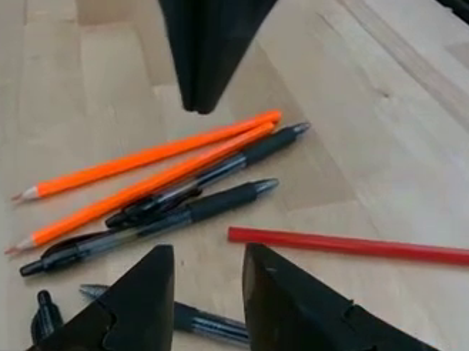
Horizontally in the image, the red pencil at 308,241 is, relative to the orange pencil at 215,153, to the right.
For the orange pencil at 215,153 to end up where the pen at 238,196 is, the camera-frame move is 10 mm to the right, 24 mm down and 25 mm back.
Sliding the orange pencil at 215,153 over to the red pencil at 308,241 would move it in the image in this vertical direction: down.
